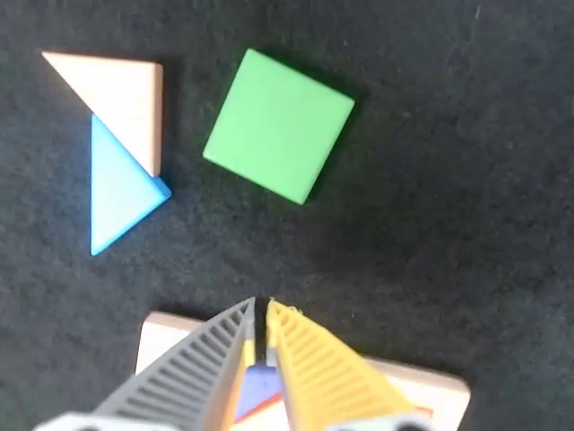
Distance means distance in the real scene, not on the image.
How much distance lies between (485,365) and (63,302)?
14.8cm

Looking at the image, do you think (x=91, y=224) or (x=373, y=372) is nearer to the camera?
(x=373, y=372)

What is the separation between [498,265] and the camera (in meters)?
0.13

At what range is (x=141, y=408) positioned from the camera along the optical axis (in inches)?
2.95

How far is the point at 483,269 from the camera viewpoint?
0.420 feet

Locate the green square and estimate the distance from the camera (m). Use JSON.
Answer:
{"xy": [278, 126], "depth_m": 0.108}

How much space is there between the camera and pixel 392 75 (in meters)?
0.10

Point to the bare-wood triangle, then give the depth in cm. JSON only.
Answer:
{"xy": [122, 94], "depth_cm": 10.6}

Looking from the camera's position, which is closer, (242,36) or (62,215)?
(242,36)

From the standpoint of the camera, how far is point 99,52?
10.4 centimetres

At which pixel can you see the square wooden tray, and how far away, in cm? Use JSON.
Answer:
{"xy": [166, 330], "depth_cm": 13.2}

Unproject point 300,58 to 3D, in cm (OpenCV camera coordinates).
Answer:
(0.6, -3.8, 10.2)

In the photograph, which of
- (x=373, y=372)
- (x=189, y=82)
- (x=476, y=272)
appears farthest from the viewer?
(x=476, y=272)

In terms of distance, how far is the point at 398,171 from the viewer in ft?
0.38

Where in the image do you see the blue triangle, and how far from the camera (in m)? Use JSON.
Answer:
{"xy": [117, 194], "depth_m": 0.118}

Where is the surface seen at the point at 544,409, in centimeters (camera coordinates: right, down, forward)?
(10.3, 7.7, 15.6)

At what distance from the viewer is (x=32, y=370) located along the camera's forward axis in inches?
5.94

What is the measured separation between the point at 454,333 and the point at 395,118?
0.08m

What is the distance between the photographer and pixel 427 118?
0.351 ft

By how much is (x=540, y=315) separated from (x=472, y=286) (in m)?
0.03

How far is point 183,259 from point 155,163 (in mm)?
32
